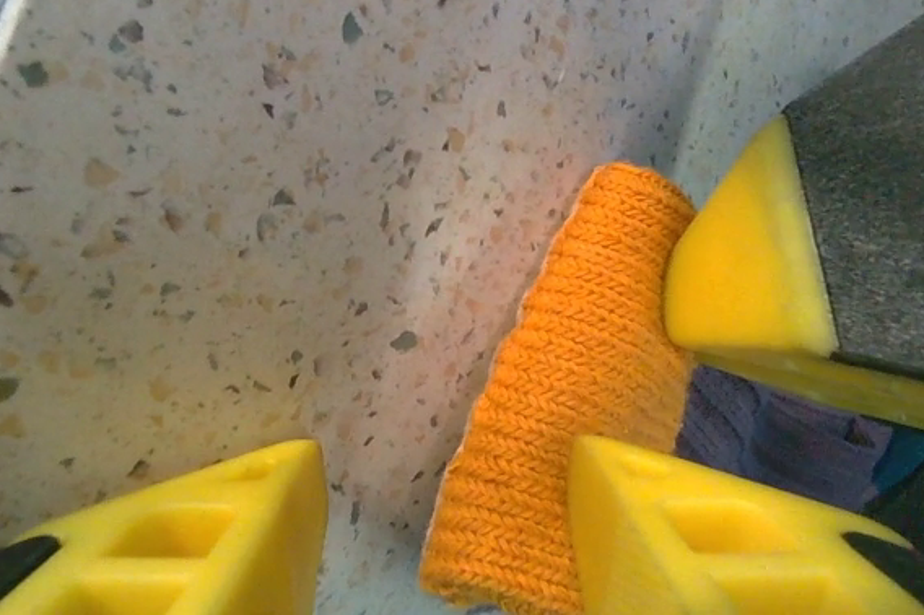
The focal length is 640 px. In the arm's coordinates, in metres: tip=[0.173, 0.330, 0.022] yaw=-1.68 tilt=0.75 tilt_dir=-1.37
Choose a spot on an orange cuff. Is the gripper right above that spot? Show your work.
Orange cuff: pixel (571, 404)
Spot straight below the gripper: (389, 430)
Gap right in the picture ~ 0.024 m
Gap up in the picture ~ 0.003 m
Picture right, in the arm's axes = (cos(yaw), sin(yaw)) = (cos(-1.68), sin(-1.68)) = (-0.109, -0.994)
Picture up, in the arm's axes = (-sin(yaw), cos(yaw)) = (0.994, -0.109)
Move = gap right * picture right + gap up * picture up = 0.024 * (-0.109, -0.994) + 0.003 * (0.994, -0.109) = (0.000, -0.024) m
Goal = tip + move = (0.173, 0.330) + (0.000, -0.024) = (0.173, 0.306) m
Distance to move = sqrt(0.000**2 + (-0.024)**2) = 0.024 m
Lined up (within 0.02 m)? 0.024 >= 0.02, so no
